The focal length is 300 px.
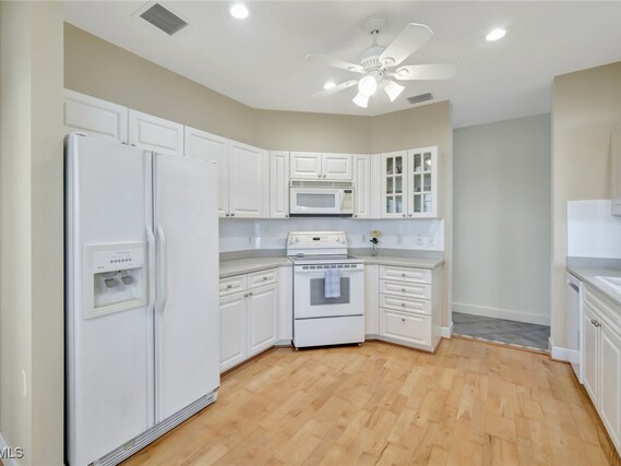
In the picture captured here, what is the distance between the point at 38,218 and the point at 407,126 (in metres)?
3.77

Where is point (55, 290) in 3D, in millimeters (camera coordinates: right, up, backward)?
(-1304, -295, -1453)

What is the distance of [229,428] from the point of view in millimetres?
1995

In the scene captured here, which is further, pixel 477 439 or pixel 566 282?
pixel 566 282

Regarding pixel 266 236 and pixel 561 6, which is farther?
pixel 266 236

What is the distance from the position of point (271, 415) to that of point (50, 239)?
179cm

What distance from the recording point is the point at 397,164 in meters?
3.69

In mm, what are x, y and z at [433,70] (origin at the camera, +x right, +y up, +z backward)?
(842, 1120, -2090)

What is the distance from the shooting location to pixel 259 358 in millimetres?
3040

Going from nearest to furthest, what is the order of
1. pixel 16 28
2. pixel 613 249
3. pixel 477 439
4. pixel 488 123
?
pixel 16 28 < pixel 477 439 < pixel 613 249 < pixel 488 123

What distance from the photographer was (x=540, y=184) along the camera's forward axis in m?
4.07

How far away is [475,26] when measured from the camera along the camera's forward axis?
87.0 inches

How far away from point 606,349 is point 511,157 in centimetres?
307

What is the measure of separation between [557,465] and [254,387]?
2009 mm

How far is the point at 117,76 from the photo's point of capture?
2.35m

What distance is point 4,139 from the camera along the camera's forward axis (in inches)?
66.4

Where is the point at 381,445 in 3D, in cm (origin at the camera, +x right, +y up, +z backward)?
(43, -132, -187)

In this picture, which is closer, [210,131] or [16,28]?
[16,28]

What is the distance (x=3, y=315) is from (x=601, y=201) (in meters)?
4.75

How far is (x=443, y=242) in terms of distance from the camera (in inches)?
145

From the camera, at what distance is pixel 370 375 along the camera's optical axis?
273cm

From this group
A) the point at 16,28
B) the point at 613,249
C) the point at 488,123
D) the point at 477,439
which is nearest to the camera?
the point at 16,28

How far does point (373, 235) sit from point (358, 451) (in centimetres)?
261
